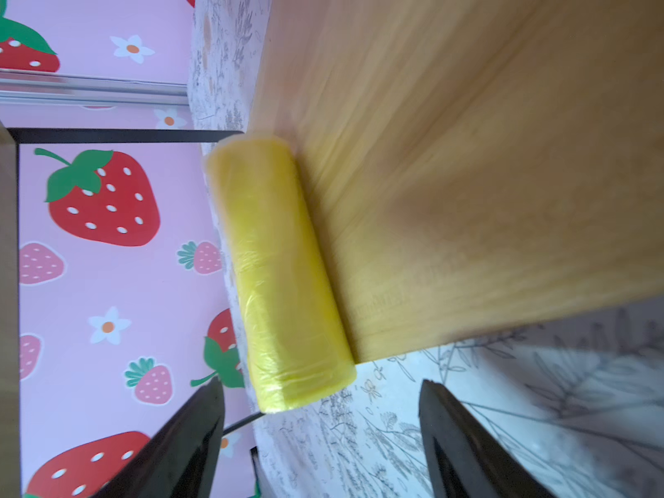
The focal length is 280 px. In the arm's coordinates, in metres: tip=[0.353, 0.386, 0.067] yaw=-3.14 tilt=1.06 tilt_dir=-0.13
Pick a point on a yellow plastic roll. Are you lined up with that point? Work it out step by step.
Yellow plastic roll: at (300, 360)
Going straight down, the gripper lands at: (427, 350)
Gap right in the picture ~ -0.040 m
Gap up in the picture ~ -0.018 m
Picture right, in the arm's axes = (cos(yaw), sin(yaw)) = (cos(-3.14), sin(-3.14)) = (-1.000, -0.002)
Picture up, in the arm's axes = (-sin(yaw), cos(yaw)) = (0.002, -1.000)
Move = gap right * picture right + gap up * picture up = -0.040 * (-1.000, -0.002) + (-0.018) * (0.002, -1.000) = (0.040, 0.018) m
Target = tip + move = (0.353, 0.386) + (0.040, 0.018) = (0.393, 0.404) m
Length of the move = sqrt(0.040**2 + 0.018**2) = 0.044 m
Lined up (within 0.02 m)? 0.044 >= 0.02, so no
